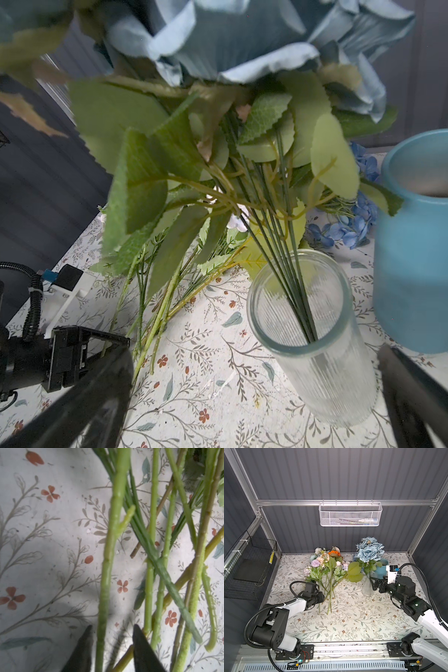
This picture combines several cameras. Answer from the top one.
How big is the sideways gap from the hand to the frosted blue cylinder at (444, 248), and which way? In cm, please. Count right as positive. 12.4
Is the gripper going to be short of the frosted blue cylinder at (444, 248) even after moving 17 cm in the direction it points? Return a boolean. false
